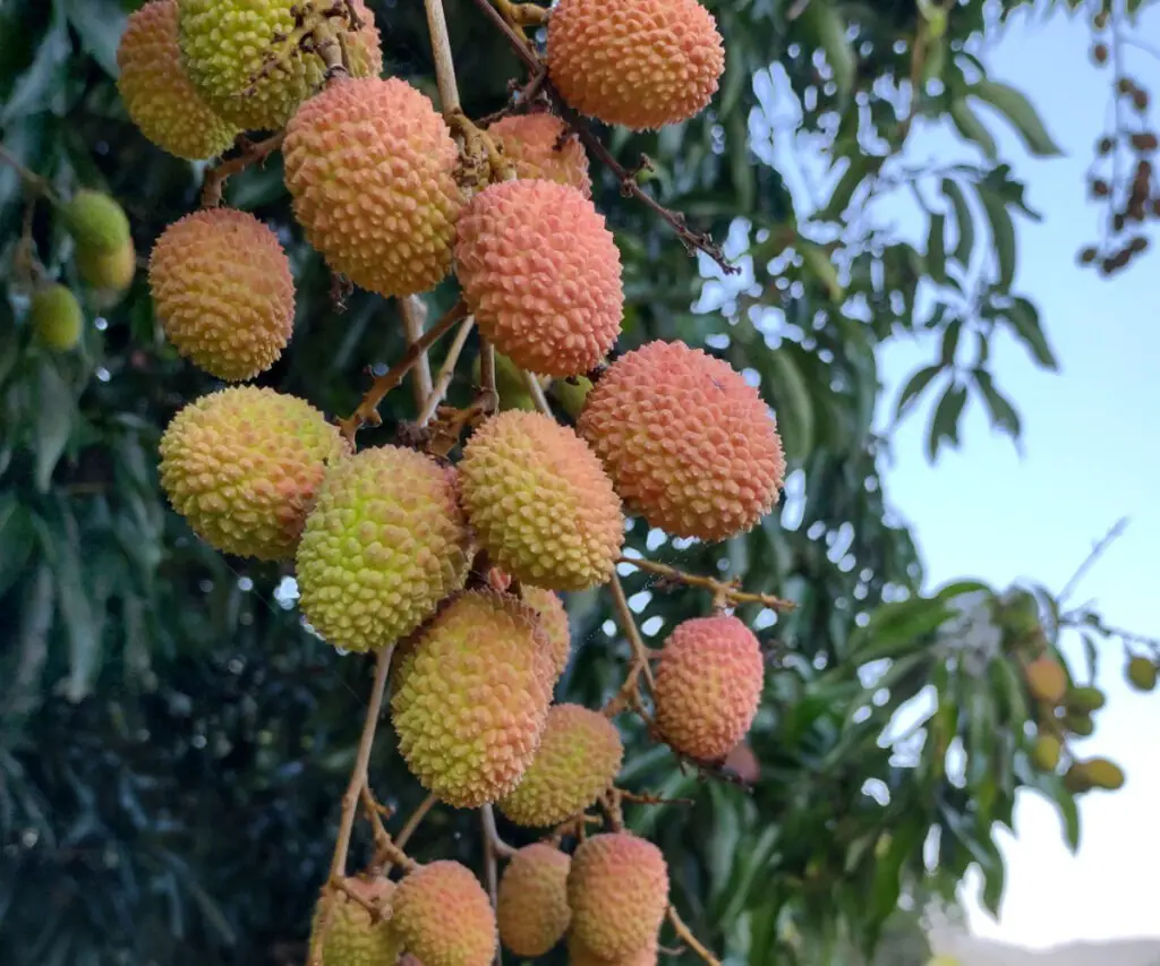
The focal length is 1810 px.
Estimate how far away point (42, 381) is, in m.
0.48
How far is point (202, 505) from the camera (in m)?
0.29
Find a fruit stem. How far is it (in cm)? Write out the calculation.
Location: (414, 335)
Edge pixels: (411, 296), (423, 407)
Apparent size = sqrt((423 - 411)^2 + (407 - 296)^2) = 112 px
Actual size: about 2.0 cm
Depth = focal length * actual size / apparent size = 1810 * 2.0 / 112 = 32.3 cm
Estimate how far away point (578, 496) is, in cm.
28.0
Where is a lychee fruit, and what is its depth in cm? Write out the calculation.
Location: (375, 185)
Edge pixels: (340, 83), (412, 293)
Apparent size = sqrt((412 - 340)^2 + (293 - 83)^2) = 222 px
Actual size: about 3.5 cm
Depth = focal length * actual size / apparent size = 1810 * 3.5 / 222 = 28.5 cm
